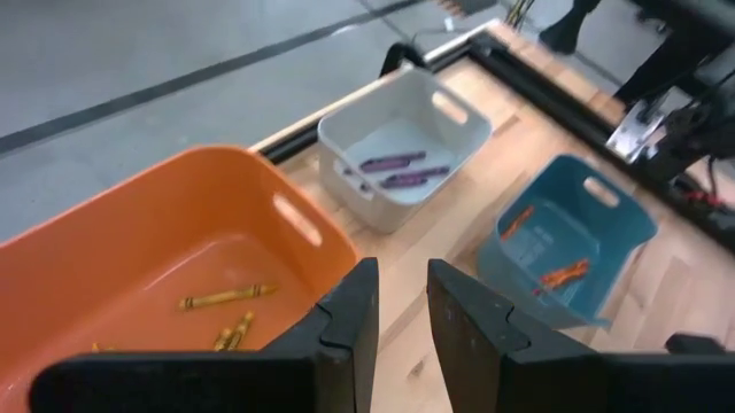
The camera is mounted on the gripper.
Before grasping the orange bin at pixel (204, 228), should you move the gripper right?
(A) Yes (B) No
(B)
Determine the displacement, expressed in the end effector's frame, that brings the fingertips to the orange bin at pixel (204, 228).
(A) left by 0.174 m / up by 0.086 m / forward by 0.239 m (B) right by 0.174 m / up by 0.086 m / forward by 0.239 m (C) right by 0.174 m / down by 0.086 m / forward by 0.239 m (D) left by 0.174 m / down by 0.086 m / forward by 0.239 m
(D)
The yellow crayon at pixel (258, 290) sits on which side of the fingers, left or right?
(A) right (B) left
(B)
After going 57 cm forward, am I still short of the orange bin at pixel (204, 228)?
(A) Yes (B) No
(B)
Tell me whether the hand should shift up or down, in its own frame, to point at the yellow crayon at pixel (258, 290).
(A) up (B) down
(B)
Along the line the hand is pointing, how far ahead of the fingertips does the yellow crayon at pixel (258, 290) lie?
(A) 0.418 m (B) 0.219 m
(B)
